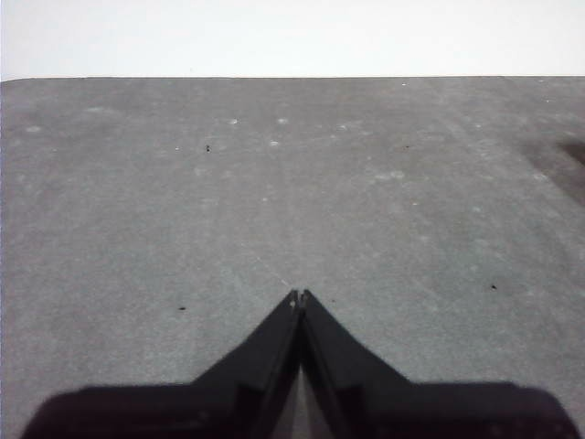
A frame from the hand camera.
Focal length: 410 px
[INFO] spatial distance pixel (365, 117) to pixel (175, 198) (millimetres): 298
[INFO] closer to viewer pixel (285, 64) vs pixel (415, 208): pixel (415, 208)
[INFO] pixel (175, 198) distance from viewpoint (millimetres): 380
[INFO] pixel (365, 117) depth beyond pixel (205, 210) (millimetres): 199
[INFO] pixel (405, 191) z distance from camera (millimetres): 404
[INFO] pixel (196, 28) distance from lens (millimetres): 643
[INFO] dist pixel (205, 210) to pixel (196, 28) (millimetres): 406
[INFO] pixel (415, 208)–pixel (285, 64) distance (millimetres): 417
